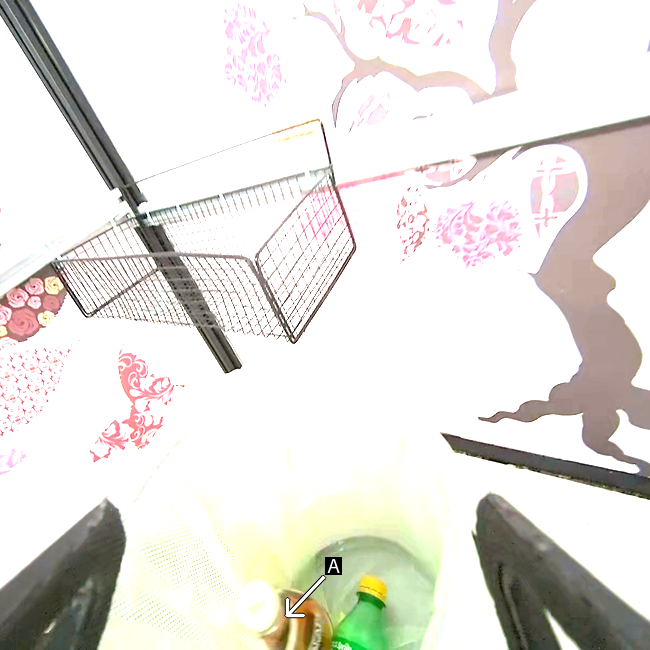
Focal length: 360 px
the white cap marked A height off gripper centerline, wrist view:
down by 12.3in
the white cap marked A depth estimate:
13.7in
